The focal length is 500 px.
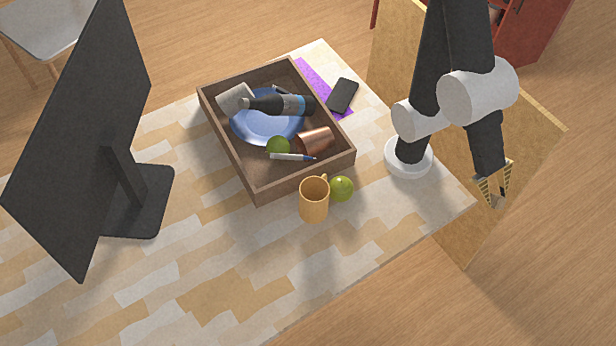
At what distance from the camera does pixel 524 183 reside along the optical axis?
1.521 metres

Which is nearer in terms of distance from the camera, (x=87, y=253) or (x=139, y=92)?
(x=87, y=253)

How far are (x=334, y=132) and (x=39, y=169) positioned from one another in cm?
76.7

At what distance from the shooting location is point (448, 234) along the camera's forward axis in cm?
206.6

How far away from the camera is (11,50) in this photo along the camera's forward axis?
236.8 cm

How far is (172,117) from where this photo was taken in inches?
57.91

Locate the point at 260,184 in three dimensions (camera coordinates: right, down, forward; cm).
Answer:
(-12.7, 3.1, 134.9)

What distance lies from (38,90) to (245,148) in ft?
5.663

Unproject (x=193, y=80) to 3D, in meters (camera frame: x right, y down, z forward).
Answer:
(-0.606, -0.492, 2.663)

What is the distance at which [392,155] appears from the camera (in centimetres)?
137.5

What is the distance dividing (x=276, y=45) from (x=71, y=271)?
205.8cm

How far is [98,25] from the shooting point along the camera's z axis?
40.14 inches

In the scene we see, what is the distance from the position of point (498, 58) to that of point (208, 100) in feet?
2.806

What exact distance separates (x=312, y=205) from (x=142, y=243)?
0.430 metres

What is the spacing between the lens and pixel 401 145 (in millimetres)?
1322

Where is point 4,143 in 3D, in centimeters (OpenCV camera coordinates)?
(-143.8, -14.0, 241.3)

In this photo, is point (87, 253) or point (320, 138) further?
point (320, 138)

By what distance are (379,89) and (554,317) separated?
116.7cm

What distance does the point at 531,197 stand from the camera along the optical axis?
232.0 cm

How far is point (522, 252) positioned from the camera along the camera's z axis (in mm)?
2167
